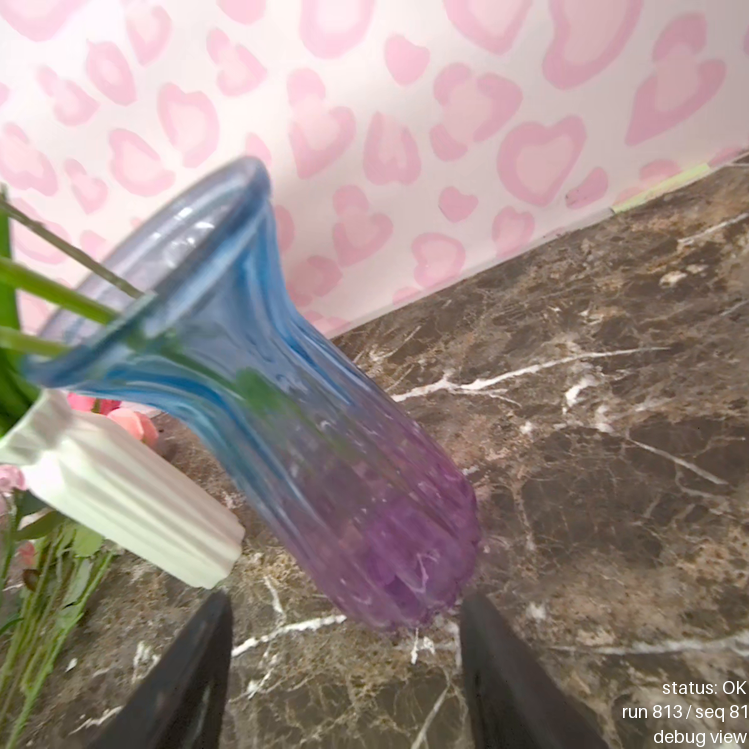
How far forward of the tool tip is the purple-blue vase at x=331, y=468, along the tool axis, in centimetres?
7.4
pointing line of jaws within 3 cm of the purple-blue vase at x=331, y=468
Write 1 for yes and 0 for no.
1
